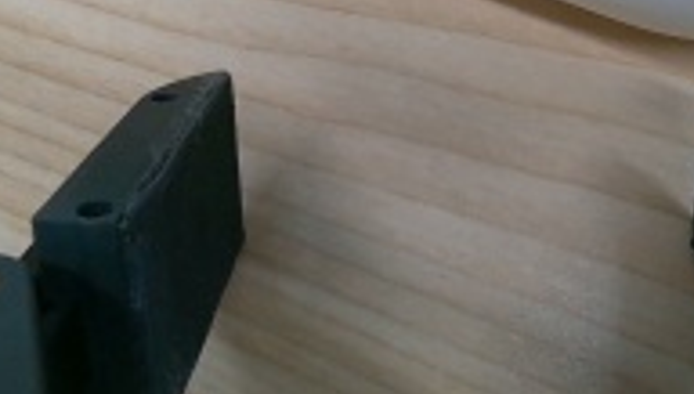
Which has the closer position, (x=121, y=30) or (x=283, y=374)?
(x=283, y=374)

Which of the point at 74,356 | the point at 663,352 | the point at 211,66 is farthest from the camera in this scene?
the point at 211,66

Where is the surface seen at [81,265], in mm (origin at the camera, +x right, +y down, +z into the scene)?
(-21, 5, 66)

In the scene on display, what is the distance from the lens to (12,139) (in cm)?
11.6

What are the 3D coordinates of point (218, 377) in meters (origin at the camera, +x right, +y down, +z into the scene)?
(-0.015, 0.022, 0.101)

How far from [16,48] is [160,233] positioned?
66 mm

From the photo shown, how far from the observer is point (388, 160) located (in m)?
0.110

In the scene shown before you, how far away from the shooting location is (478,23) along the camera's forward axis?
118mm

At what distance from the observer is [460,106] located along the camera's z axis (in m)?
0.113

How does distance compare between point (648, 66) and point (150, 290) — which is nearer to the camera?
point (150, 290)

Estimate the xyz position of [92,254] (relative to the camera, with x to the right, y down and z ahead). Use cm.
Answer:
(-2.0, 0.4, 6.5)

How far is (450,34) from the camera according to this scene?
118 mm

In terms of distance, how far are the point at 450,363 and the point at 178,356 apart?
38 mm

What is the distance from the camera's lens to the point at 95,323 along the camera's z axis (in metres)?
0.067

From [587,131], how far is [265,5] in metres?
0.053

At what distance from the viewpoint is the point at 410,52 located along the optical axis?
117 millimetres

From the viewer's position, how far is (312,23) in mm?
120

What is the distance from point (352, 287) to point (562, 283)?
0.027m

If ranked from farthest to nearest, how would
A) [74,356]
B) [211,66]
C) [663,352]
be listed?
[211,66] > [663,352] > [74,356]

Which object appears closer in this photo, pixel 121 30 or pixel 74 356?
pixel 74 356

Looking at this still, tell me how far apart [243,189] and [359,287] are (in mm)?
21

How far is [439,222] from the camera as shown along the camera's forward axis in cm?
10.6
